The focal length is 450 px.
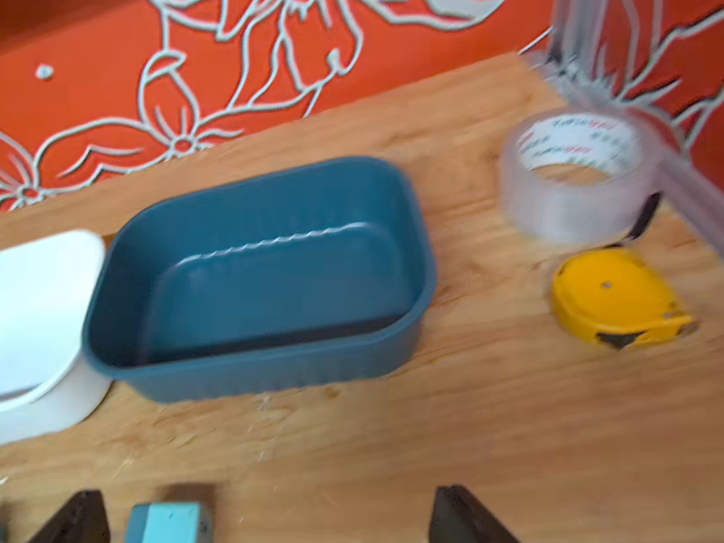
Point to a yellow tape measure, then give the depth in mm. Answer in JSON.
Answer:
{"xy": [611, 296], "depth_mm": 311}

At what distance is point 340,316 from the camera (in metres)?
0.346

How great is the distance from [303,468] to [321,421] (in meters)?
0.031

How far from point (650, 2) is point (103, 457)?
1.912 feet

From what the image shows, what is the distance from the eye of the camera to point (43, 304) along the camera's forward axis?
392 millimetres

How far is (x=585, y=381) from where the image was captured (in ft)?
0.990

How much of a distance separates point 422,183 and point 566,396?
8.11 inches

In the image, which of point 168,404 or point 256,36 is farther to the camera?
point 256,36

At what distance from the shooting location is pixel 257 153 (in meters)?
0.503

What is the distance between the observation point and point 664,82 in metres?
0.464

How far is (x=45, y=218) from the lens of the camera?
0.492 m

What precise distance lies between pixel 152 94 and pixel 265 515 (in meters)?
0.444

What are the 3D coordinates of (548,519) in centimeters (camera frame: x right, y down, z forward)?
(9.2, 11.9, 25.9)

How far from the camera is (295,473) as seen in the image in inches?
11.06

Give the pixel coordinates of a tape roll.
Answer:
(574, 180)

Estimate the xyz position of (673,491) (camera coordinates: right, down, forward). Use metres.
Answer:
(0.150, 0.102, 0.263)

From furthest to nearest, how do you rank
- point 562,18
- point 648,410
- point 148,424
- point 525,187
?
point 562,18
point 525,187
point 148,424
point 648,410

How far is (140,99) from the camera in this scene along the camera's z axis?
19.19 inches

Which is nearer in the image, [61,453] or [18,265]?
[61,453]
